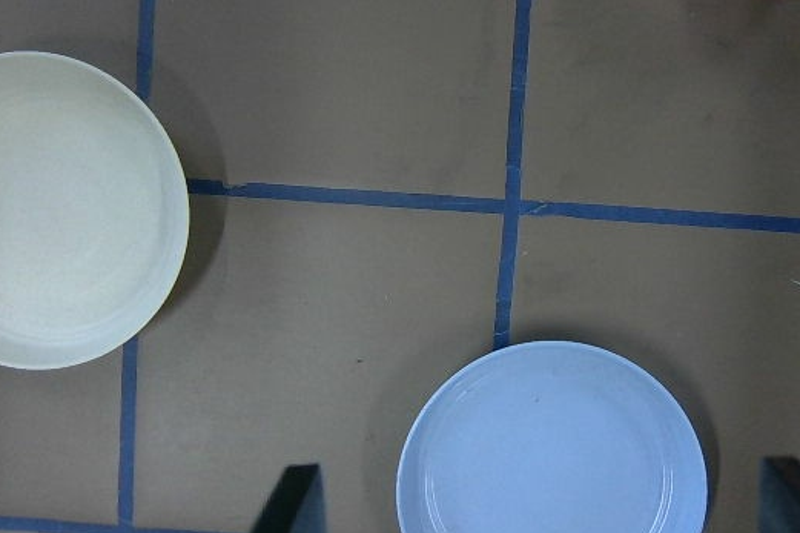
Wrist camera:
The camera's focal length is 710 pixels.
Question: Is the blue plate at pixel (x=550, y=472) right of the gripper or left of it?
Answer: right

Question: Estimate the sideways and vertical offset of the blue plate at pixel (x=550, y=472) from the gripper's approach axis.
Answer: 1.2 inches to the right, 5.8 inches down

